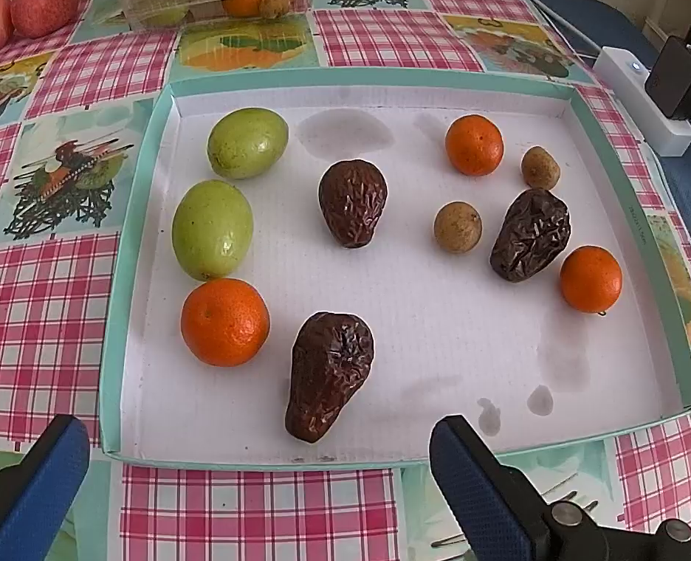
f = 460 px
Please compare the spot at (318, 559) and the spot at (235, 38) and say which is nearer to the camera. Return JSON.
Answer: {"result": "spot at (318, 559)"}
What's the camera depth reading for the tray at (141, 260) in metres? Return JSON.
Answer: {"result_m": 0.209}
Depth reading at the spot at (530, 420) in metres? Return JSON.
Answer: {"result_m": 0.195}
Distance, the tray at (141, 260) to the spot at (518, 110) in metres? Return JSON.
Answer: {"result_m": 0.265}
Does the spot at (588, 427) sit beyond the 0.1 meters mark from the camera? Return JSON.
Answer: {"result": true}
